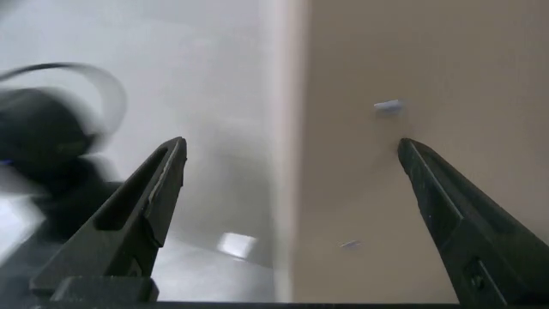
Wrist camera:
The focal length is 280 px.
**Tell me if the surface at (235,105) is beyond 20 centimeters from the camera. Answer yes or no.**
yes

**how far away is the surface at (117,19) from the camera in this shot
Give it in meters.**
0.438 meters

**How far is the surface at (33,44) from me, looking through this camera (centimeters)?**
53.1 centimeters

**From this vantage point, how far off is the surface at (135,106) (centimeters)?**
56.1 centimeters

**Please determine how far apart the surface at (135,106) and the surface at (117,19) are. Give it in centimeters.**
17.3 centimeters

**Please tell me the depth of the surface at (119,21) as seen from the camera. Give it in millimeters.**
440 millimeters

